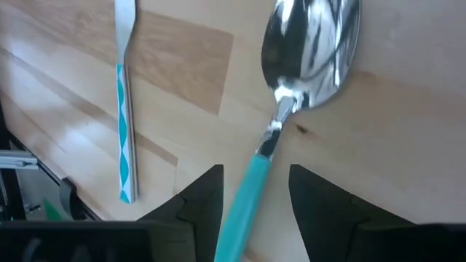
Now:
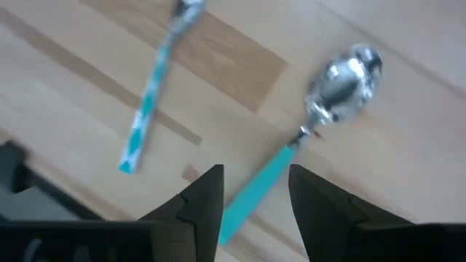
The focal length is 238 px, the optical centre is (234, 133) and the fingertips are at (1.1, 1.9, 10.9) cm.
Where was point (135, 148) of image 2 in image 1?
[125, 176]
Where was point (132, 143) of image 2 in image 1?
[121, 171]
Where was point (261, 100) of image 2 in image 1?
[220, 97]
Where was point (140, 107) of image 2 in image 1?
[117, 132]
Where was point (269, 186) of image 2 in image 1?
[251, 207]
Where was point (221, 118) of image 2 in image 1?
[188, 130]
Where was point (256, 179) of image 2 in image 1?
[238, 199]
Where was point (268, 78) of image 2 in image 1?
[218, 65]
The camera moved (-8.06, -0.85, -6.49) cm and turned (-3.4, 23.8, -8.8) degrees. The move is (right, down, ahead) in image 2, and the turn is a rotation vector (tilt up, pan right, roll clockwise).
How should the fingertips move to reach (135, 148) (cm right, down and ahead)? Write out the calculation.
In image 1: (125, 176)
Lens distortion: small
Corrected for the turn = (125, 176) rotated by (3.4, -23.8, 8.8) degrees = (-39, 142)
Shift in x = -39 − 135 = -174 px
Pixels from centre = -39 − 234 = -273 px
Depth = (focal length × move right − pixels from centre × move ahead) / shift = (238 × (-8.06) − (-273) × (-6.49)) / (-174) = (-1918.28 − 1771.77) / (-174) = -3690.05 / (-174) = 21.2 cm
Right of the camera = (x − centre x) × depth / focal length = (135 − 234) × 21.2 / 238 = -8.8 cm
Down from the camera = (y − centre y) × depth / focal length = (148 − 133) × 21.2 / 238 = 1.3 cm
Offset = (right, down, depth) − fingertips = (-8.8, 1.3, 21.2) − (1.1, 1.9, 10.9) = (-9.9, -0.6, 10.3) cm
If I closed now, would that point be between the fingertips? no
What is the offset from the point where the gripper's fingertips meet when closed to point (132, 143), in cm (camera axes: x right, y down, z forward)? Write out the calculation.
In image 1: (121, 171)
Lens distortion: small
Corrected for the turn = (121, 171) rotated by (3.4, -23.8, 8.8) degrees = (-46, 134)
Shift in x = -46 − 132 = -178 px
Pixels from centre = -46 − 234 = -280 px
Depth = (focal length × move right − pixels from centre × move ahead) / shift = (238 × (-8.06) − (-280) × (-6.49)) / (-178) = (-1918.28 − 1817.2) / (-178) = -3735.48 / (-178) = 21.0 cm
Right of the camera = (x − centre x) × depth / focal length = (132 − 234) × 21.0 / 238 = -9.0 cm
Down from the camera = (y − centre y) × depth / focal length = (143 − 133) × 21.0 / 238 = 0.9 cm
Offset = (right, down, depth) − fingertips = (-9.0, 0.9, 21.0) − (1.1, 1.9, 10.9) = (-10.1, -1.0, 10.1) cm
If I closed now, would that point be between the fingertips? no
